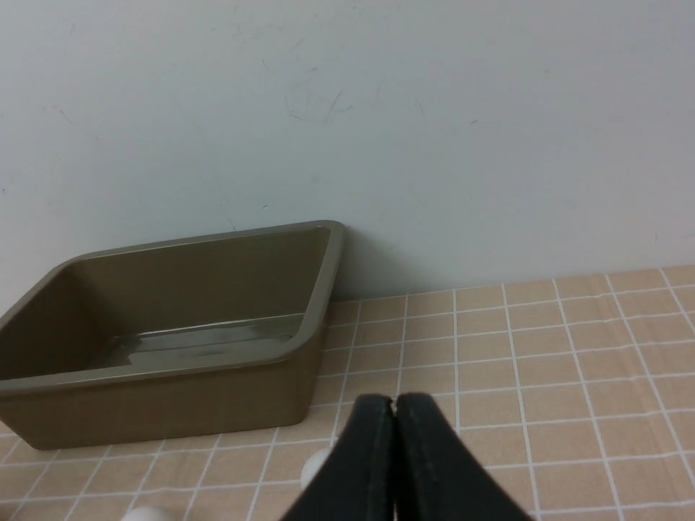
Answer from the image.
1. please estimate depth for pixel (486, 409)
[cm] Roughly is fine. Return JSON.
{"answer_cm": 49}
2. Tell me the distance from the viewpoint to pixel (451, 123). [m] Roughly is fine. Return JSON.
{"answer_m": 0.58}
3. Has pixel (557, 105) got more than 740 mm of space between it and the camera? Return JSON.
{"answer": false}
